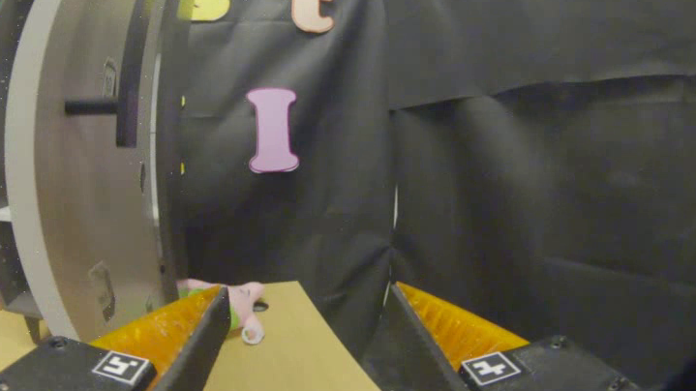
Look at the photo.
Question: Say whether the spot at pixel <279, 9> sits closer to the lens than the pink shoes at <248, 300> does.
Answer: no

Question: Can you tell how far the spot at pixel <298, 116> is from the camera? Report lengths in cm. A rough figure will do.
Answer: 98

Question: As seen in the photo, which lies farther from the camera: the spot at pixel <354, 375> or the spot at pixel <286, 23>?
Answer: spot at pixel <286, 23>

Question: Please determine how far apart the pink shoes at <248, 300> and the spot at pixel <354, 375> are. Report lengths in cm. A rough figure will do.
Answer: 35

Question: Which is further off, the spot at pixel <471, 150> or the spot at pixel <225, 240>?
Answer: spot at pixel <225, 240>

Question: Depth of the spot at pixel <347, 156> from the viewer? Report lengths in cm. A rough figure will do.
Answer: 104

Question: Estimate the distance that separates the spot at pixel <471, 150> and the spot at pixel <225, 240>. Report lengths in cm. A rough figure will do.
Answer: 83

